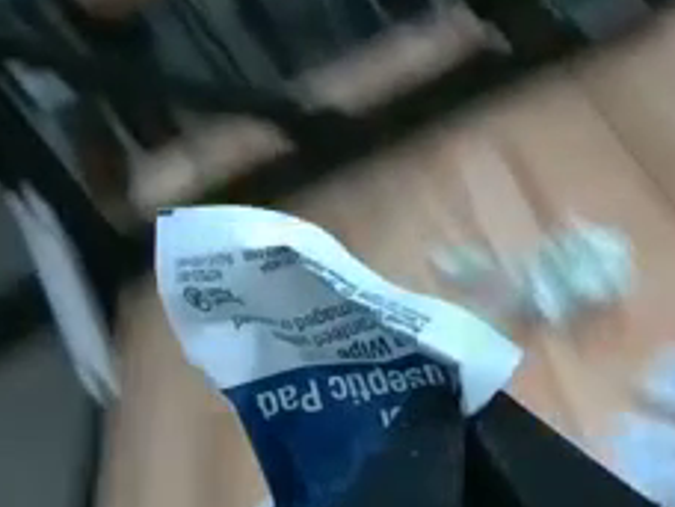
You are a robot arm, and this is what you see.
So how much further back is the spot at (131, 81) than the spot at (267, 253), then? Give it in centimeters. 57.2
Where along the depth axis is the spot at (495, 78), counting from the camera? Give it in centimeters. 71.3
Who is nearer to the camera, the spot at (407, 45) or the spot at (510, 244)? spot at (510, 244)
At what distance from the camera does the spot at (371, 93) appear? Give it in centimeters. 73.8
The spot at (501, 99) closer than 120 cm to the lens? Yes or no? yes
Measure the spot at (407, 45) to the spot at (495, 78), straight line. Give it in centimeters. 9.5
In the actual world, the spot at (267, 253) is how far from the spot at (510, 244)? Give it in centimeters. 47.8
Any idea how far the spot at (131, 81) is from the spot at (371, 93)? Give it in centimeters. 17.7
